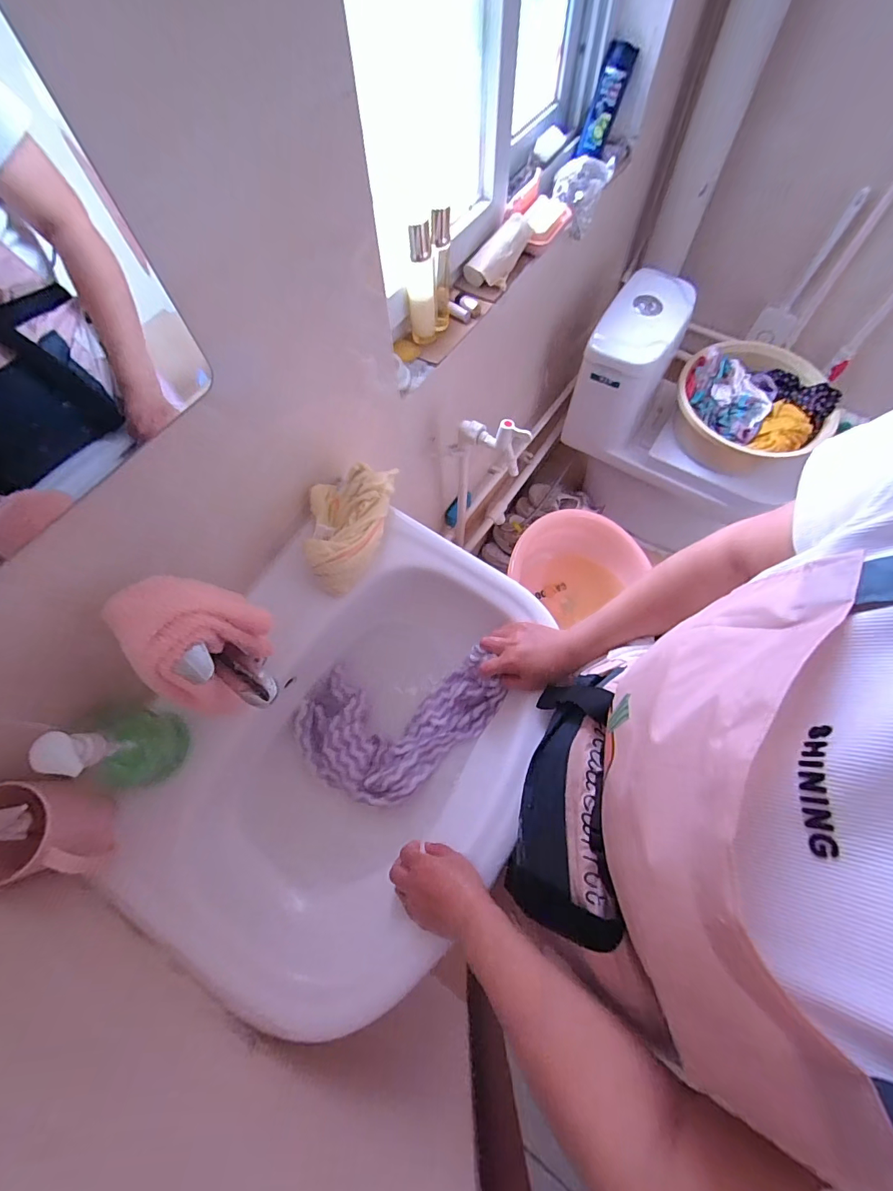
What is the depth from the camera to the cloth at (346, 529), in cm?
57.9
